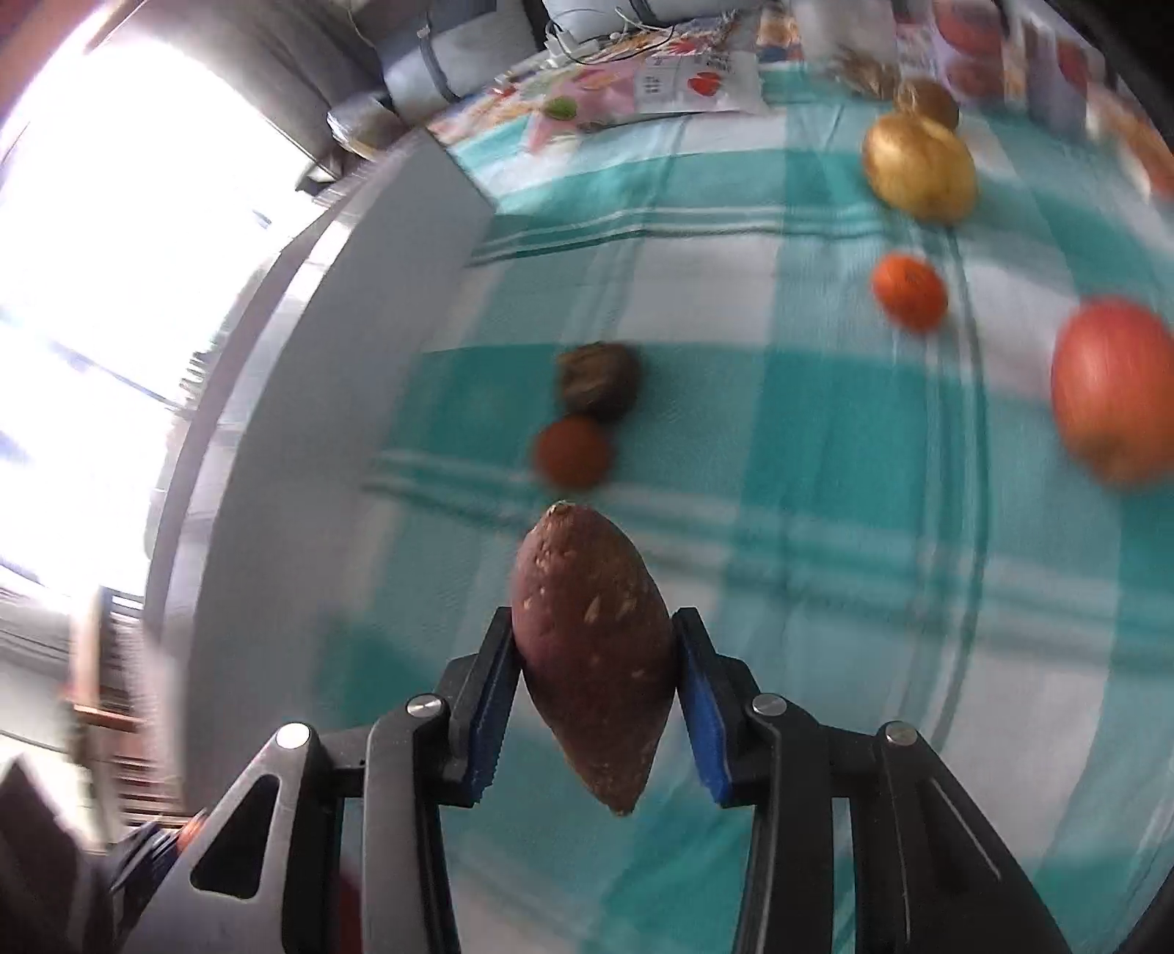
Edge to edge, how wide is the sweet potato at pixel x=593, y=630, in m? Round it. Reply in plain English.
=> The real width of the sweet potato at pixel x=593, y=630 is roughly 0.03 m.
Need to know the nearer one: the teal plaid blanket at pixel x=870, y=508 or the sweet potato at pixel x=593, y=630. Reply in plain English.
=> Of the two, the teal plaid blanket and the sweet potato at pixel x=593, y=630, the one nearest the camera is the sweet potato.
